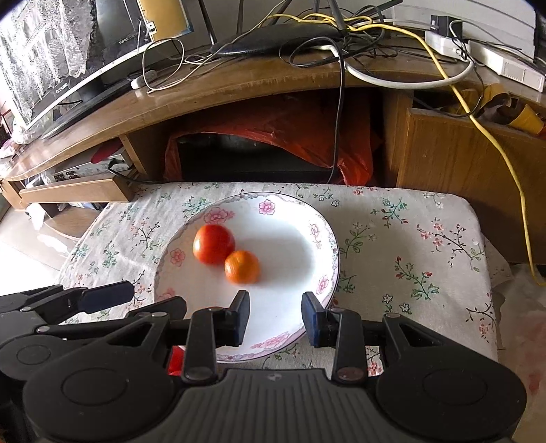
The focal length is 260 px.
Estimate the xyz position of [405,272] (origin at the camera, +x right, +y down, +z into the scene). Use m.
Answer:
(0.126, 0.047, 0.217)

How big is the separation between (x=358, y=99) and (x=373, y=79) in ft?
0.804

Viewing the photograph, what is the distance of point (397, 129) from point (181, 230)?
318mm

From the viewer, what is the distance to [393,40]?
0.343 meters

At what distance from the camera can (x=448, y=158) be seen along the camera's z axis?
23.4 cm

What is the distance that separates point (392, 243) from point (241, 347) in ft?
0.580

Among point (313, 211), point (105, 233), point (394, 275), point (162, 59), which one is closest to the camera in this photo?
point (394, 275)

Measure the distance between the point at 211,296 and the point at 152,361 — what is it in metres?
0.196

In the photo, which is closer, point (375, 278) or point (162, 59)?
point (375, 278)

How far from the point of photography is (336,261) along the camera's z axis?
0.688ft

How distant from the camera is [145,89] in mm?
415

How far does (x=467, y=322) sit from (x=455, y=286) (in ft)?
0.123

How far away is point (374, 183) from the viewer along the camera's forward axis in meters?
0.393

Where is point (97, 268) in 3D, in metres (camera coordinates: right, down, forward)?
(-0.258, 0.065, 0.309)

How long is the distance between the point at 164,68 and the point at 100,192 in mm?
351

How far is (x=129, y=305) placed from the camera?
0.855 ft

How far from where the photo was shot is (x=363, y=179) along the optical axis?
14.31 inches

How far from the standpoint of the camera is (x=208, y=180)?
421 mm

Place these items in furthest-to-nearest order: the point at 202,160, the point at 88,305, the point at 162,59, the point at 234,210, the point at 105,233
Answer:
1. the point at 162,59
2. the point at 202,160
3. the point at 105,233
4. the point at 234,210
5. the point at 88,305

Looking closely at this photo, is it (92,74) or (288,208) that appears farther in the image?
(92,74)

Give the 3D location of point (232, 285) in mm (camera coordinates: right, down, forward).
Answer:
(-41, 63, 249)

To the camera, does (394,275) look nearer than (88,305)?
No

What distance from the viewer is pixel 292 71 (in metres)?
0.259
